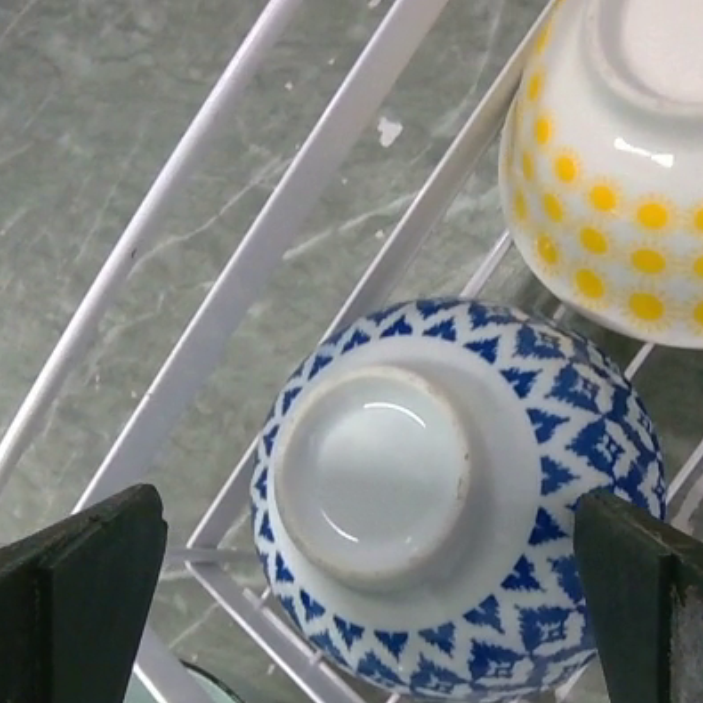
Input: For alignment with the blue-patterned bowl seen at column 435, row 444, would you move the gripper left or right? Format: JSON
Output: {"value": "right"}
Input: For this frame, decide whether the end effector is aligned with the dish rack seen at column 355, row 105 to within 2.2 centimeters. Format: JSON
Output: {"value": false}
Input: How much further along its pointing direction must the tool tip go to reach the level of the blue-patterned bowl seen at column 435, row 444? Answer in centimeters. Format: JSON
Output: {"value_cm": 0.8}
Input: Distance from the jaw tips to the dish rack seen at column 355, row 105 along the approach axis? Answer in centimeters. Format: JSON
Output: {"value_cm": 8.8}
